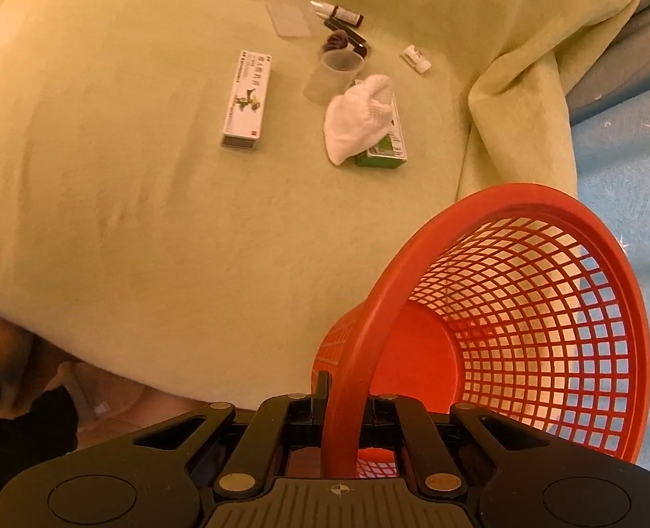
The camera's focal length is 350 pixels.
<question>What's the camera depth reading for point (275, 59)? Measure in cm. Return JSON.</question>
<answer>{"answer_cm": 38.3}</answer>
<question>depth check: point (615, 358) beyond point (309, 317)? Return JSON.</question>
<answer>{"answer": false}</answer>
<question>Depth estimate for point (129, 51), please. Measure in cm. Return JSON.</question>
<answer>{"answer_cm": 31.6}</answer>
<question>Compute the norm of the vector from point (107, 54) to point (275, 59). Measure in cm. Return JSON.</question>
<answer>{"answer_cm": 21.4}</answer>
